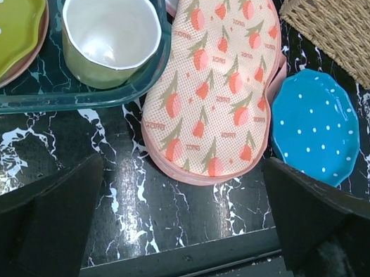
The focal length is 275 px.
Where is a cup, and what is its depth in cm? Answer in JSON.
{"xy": [110, 29], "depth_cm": 30.4}
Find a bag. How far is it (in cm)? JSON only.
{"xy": [210, 89], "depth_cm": 35.0}
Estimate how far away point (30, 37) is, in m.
0.282
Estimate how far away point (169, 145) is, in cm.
31.3
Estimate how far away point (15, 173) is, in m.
0.286
